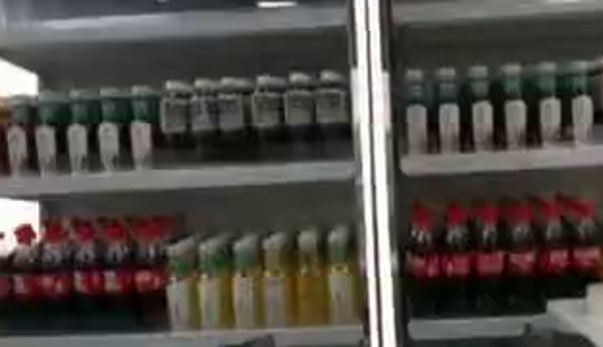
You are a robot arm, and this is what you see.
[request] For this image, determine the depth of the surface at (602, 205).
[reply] That's 63.4 in.
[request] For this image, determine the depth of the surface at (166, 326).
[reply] That's 57.6 in.
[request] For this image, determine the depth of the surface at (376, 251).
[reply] That's 49.3 in.
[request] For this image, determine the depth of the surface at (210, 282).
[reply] That's 56.7 in.
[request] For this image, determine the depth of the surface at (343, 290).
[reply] That's 54.5 in.
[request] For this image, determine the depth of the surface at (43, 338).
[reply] That's 57.6 in.
